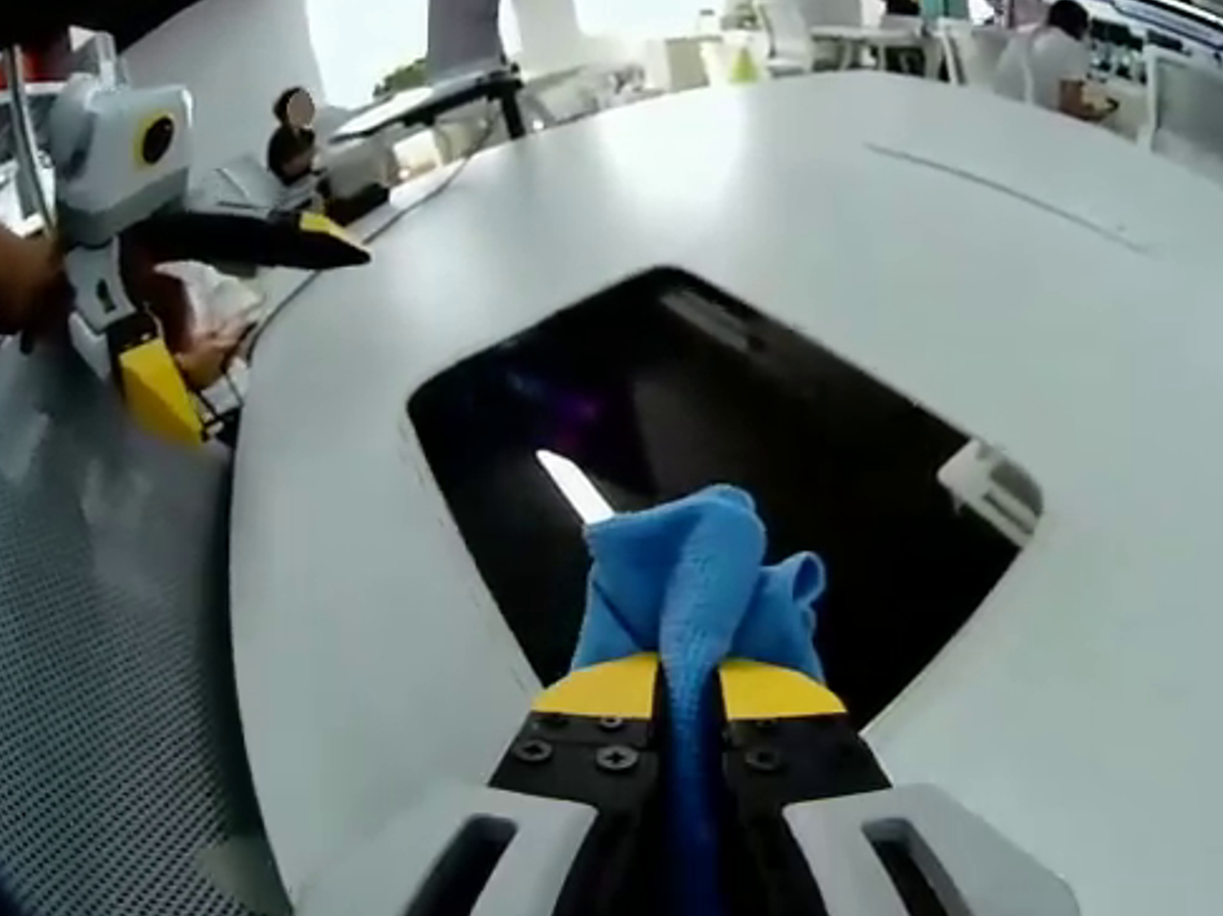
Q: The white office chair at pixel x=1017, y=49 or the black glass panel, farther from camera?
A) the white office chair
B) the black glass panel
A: A
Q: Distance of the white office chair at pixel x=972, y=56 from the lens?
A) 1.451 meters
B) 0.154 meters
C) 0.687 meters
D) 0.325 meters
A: A
